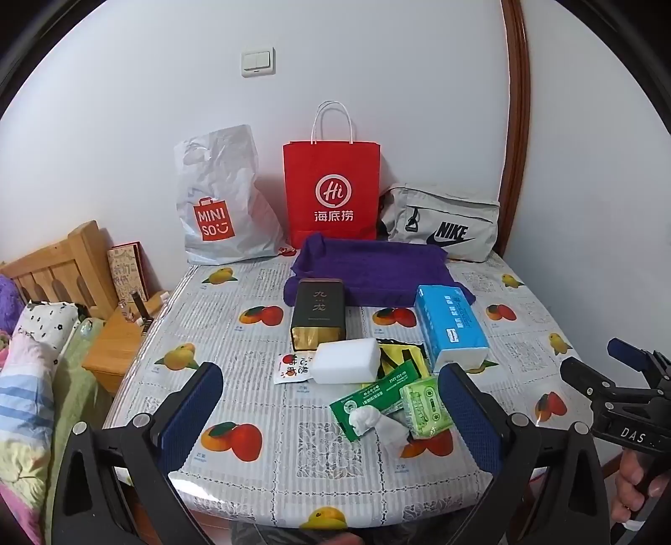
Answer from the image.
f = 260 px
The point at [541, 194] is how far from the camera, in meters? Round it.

Around 0.56 m

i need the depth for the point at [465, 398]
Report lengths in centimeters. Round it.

Around 8 cm

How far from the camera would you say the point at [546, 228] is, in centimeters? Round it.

Around 57 cm

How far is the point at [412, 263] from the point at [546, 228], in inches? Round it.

Around 19 in

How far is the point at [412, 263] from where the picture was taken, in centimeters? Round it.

Around 61 cm

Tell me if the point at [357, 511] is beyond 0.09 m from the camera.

Yes

